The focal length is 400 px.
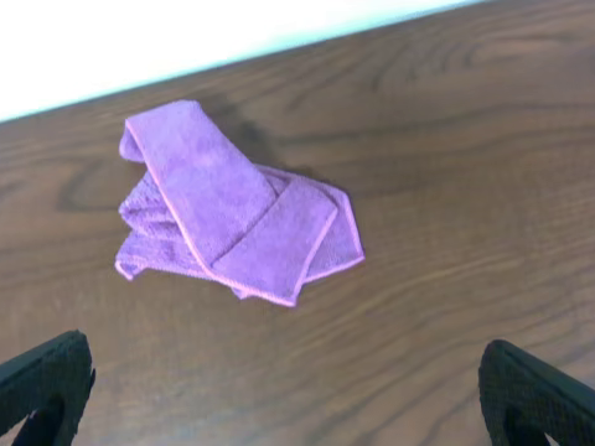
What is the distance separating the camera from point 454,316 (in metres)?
0.296

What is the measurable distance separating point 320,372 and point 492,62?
11.60 inches

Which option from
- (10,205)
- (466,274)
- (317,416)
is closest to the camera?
(317,416)

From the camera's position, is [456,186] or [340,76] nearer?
[456,186]

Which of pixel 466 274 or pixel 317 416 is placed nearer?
pixel 317 416

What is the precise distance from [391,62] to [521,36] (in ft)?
0.381

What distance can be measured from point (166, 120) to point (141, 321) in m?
0.156

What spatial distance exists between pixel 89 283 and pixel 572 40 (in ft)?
1.486

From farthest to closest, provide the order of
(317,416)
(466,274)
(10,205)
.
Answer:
(10,205), (466,274), (317,416)

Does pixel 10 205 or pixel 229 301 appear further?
pixel 10 205

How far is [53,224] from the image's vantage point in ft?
1.063

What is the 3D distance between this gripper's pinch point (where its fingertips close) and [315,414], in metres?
0.212

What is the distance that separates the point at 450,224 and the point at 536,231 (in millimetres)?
64

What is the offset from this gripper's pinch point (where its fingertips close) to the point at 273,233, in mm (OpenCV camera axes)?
(-14, -27, 191)

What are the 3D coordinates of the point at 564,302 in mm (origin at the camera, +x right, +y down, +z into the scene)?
(193, 58, 296)

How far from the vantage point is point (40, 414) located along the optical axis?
0.079 m

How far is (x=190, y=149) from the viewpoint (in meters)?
0.297

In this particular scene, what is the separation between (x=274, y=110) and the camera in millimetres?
345

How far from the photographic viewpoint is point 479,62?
0.350 metres

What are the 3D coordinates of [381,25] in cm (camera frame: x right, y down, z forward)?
(7.6, -17.9, 36.5)

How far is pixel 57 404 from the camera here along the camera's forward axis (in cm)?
8.2

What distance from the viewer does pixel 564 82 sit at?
13.48 inches

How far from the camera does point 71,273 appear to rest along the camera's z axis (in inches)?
12.31

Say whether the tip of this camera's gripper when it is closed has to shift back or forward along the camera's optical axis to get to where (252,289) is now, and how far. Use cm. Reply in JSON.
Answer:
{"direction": "forward", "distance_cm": 18.3}

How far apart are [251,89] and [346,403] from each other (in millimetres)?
264

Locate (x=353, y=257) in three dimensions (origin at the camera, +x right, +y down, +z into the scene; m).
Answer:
(0.042, 0.026, 0.307)

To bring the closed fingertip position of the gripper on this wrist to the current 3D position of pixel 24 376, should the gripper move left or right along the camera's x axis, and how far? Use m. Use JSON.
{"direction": "left", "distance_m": 0.048}
